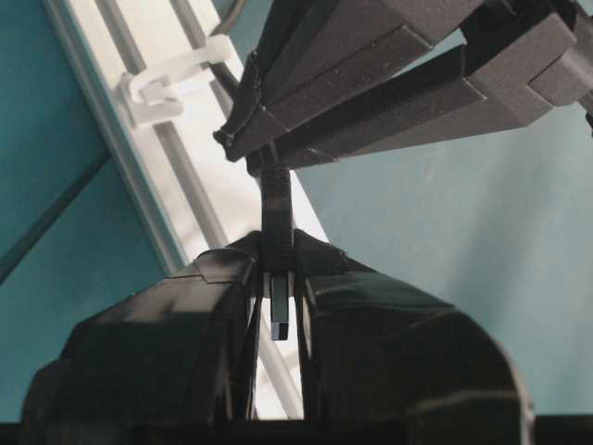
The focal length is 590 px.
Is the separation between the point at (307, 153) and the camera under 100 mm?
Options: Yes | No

No

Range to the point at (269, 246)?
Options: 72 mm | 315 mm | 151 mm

151 mm

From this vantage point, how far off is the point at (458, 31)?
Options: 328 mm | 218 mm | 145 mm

328 mm

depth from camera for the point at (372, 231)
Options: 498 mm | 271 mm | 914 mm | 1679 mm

271 mm

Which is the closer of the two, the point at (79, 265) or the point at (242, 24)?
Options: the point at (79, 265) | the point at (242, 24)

the point at (79, 265)

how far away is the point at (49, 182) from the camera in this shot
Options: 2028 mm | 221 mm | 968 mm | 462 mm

221 mm

